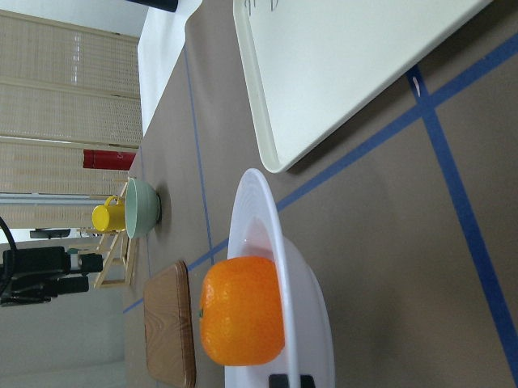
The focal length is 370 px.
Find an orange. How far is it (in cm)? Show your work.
Pixel: (241, 331)
Edge pixels: (235, 258), (245, 364)
Size in the image = sqrt((245 - 235)**2 + (364 - 258)**2) = 106 px
Physical size ~ 5.6 cm
Distance = focal length * physical size / size in the image = 370 * 5.6 / 106 = 19.5 cm
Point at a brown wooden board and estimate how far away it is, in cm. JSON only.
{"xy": [170, 343], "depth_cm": 69.6}
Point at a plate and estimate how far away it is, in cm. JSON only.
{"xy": [256, 232], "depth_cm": 26.0}
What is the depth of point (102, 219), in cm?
94.6
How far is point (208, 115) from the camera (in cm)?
59.1
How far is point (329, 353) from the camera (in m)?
0.158
